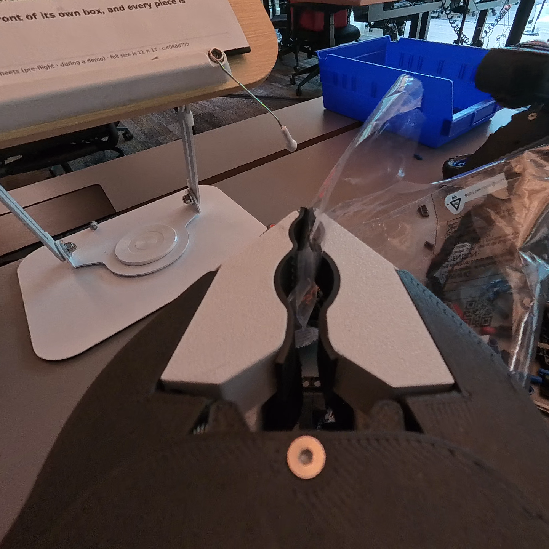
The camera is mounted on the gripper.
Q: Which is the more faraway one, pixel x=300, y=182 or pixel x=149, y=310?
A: Measured from the camera, the farther of pixel x=300, y=182 and pixel x=149, y=310 is pixel x=300, y=182.
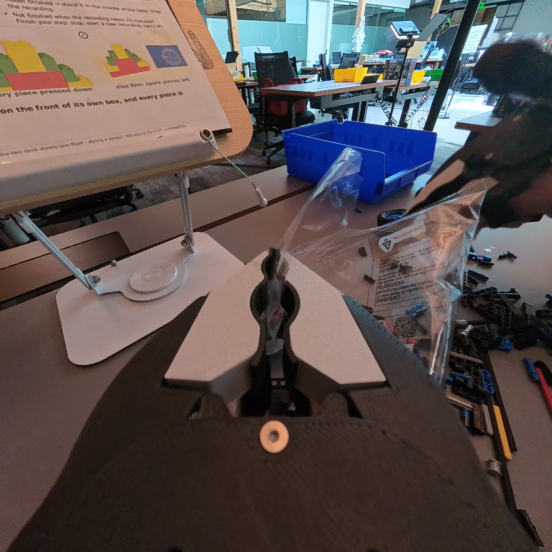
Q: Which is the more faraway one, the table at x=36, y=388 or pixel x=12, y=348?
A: Measured from the camera, the farther of the table at x=36, y=388 and pixel x=12, y=348 is pixel x=12, y=348.
